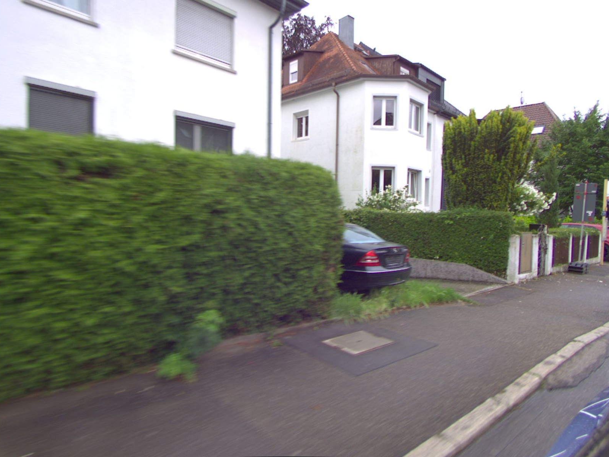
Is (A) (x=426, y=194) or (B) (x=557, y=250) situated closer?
(B) (x=557, y=250)

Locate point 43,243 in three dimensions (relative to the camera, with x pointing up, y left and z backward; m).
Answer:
(-0.10, 1.87, -2.64)

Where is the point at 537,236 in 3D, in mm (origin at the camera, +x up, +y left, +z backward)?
(-204, -6587, -10999)

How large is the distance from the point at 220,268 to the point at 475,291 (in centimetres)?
682

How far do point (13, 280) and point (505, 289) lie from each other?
377 inches

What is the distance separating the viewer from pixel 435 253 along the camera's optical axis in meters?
11.6

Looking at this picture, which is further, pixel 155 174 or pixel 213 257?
pixel 213 257

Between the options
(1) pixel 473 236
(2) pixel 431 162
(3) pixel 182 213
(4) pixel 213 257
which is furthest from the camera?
(2) pixel 431 162

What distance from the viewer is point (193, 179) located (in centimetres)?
342

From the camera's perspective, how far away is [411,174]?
17.9 meters

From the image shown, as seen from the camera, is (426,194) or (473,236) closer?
(473,236)

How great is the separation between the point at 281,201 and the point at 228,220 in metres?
0.82

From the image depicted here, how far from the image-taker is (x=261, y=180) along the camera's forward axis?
4104 mm

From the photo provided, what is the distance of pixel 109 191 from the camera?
2.92 m

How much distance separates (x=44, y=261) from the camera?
2635mm

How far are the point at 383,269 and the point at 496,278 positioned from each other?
5.18 meters

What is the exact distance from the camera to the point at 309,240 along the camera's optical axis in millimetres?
4697

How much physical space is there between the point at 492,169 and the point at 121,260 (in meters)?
10.3

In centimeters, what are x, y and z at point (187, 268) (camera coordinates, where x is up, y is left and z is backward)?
(-35, 109, -345)

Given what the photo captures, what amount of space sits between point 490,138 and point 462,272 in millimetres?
3628

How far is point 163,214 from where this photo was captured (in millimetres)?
3220

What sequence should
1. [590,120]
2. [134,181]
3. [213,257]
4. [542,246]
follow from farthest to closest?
[590,120], [542,246], [213,257], [134,181]

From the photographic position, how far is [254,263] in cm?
408
